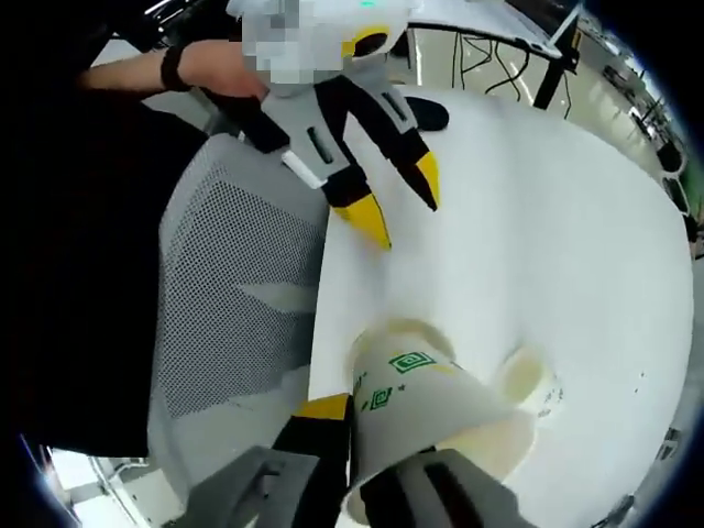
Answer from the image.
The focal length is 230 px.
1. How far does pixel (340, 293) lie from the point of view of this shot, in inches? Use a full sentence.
The range from the camera to pixel (340, 293) is 10.4 in.
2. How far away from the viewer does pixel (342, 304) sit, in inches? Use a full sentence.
From the lens, pixel (342, 304) is about 10.3 in away.
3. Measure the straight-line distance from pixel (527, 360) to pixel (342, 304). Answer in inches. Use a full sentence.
Between pixel (527, 360) and pixel (342, 304), the distance is 9.3 in.
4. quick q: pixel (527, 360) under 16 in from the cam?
Yes
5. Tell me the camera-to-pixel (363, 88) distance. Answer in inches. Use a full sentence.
Pixel (363, 88) has a depth from the camera of 4.5 in.
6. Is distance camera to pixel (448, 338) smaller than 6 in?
No
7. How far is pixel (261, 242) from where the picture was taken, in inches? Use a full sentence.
The z-distance from the camera to pixel (261, 242) is 9.6 in.
